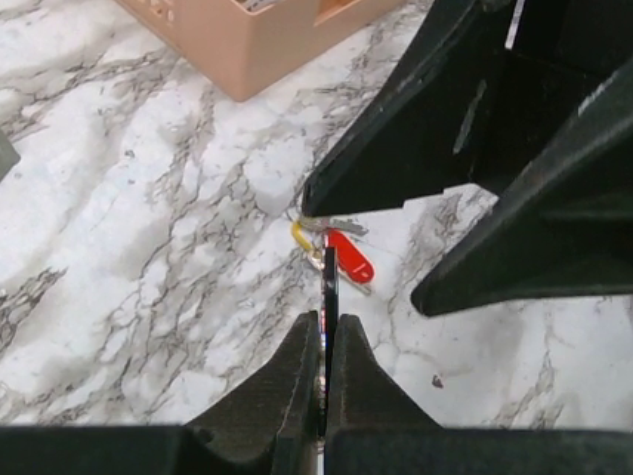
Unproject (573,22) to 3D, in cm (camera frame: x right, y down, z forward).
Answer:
(7.9, -6.6, 17.3)

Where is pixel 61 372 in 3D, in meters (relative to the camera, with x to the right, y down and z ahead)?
(-0.149, 0.079, 0.347)

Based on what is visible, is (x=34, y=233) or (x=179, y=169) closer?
(x=34, y=233)

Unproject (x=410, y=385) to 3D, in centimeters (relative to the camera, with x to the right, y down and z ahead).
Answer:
(6.4, 10.0, 38.6)

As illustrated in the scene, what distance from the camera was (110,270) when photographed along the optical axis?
1.269ft

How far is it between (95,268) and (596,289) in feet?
1.048

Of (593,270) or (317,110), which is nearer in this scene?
(593,270)

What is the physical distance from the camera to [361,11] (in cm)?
54.2

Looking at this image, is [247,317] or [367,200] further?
[247,317]

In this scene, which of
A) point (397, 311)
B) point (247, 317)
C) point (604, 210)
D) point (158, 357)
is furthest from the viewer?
point (397, 311)

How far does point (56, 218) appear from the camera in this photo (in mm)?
398

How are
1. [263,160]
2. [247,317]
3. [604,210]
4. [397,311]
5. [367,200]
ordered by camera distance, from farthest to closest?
[263,160]
[397,311]
[247,317]
[367,200]
[604,210]

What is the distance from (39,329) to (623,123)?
33.9 centimetres

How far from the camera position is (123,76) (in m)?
0.475

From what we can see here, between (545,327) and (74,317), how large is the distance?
0.333 metres

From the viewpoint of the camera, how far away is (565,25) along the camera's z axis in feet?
0.577

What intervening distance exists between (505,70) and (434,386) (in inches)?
9.93

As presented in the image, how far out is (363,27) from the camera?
1.870ft

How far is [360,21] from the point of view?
55.4cm

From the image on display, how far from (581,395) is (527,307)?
0.076 metres

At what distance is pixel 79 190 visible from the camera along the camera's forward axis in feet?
1.356

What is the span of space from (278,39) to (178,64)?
0.305 ft

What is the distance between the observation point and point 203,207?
42.6cm
